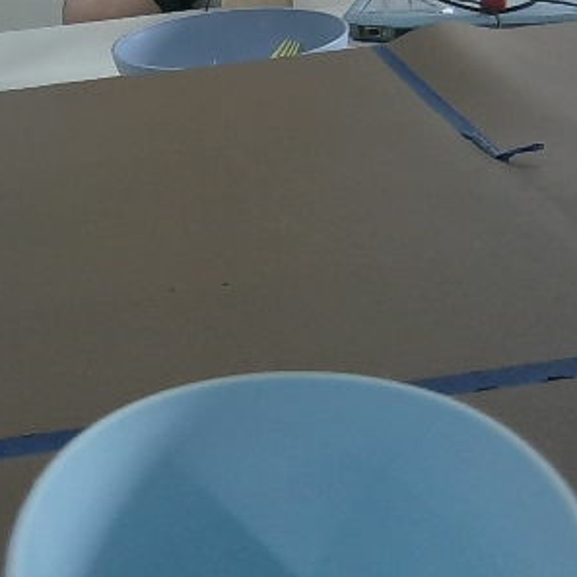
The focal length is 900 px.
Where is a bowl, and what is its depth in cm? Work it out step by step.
Position in the image: (228, 35)
Edge pixels: (113, 49), (344, 22)
Size in the image = √((344 - 113)² + (49 - 22)²) = 233 px
True size ≈ 19.7 cm
Depth = focal length × true size / size in the image = 900 × 19.7 / 233 = 76.1 cm
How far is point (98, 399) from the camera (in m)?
0.298
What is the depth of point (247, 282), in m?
0.360
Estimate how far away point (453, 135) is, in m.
0.483
